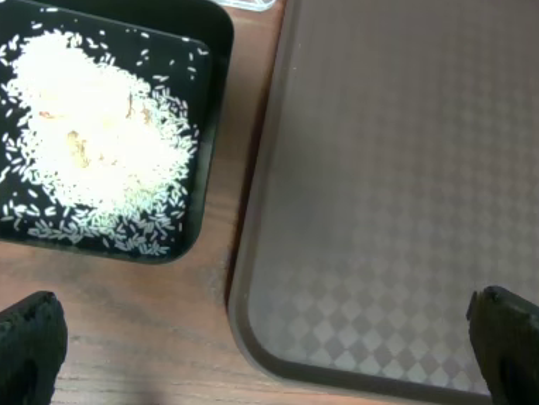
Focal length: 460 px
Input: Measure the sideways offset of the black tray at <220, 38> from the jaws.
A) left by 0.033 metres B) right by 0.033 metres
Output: A) left by 0.033 metres
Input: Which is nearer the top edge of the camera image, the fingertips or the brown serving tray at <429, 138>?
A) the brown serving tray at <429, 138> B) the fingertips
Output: A) the brown serving tray at <429, 138>
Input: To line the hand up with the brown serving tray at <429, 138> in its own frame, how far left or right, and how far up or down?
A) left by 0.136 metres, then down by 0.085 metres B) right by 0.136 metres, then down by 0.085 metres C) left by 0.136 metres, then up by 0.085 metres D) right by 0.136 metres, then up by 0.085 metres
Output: B) right by 0.136 metres, then down by 0.085 metres
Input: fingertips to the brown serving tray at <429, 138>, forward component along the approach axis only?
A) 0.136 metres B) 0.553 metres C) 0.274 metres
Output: C) 0.274 metres
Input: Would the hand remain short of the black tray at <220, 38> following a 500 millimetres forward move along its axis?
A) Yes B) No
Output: B) No
